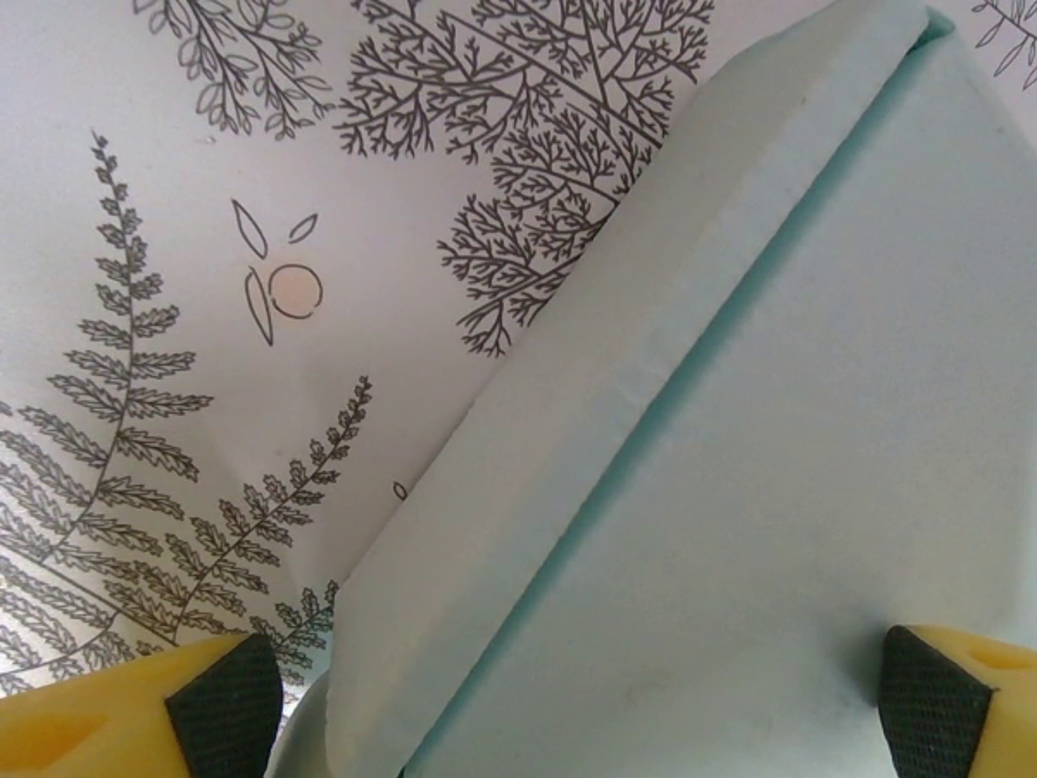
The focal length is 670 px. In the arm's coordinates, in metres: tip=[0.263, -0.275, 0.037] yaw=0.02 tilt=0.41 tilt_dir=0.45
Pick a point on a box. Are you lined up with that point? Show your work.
Box: at (760, 485)
Going straight down, the gripper lands at: (570, 660)
Gap right in the picture: about 0.019 m
Gap up in the picture: about 0.029 m
Picture right, in the arm's axes = (cos(yaw), sin(yaw)) = (cos(0.02), sin(0.02)) = (1.000, 0.020)
Picture up, in the arm's axes = (-sin(yaw), cos(yaw)) = (-0.020, 1.000)
Move = gap right * picture right + gap up * picture up = 0.019 * (1.000, 0.020) + 0.029 * (-0.020, 1.000) = (0.018, 0.029) m
Goal = tip + move = (0.263, -0.275) + (0.018, 0.029) = (0.281, -0.246) m
Length of the move = sqrt(0.018^2 + 0.029^2) = 0.034 m
Lined up (within 0.02 m)? 0.034 >= 0.02, so no
